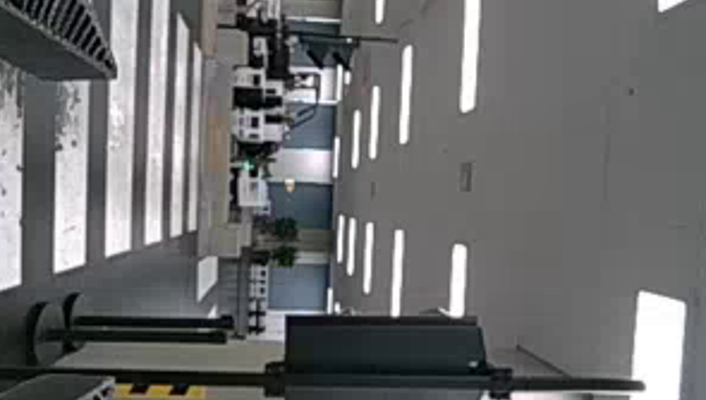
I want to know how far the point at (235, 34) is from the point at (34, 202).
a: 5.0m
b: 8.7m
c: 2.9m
a
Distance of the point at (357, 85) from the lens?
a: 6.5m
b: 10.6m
b
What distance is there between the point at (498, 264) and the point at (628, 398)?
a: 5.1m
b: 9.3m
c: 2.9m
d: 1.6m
d
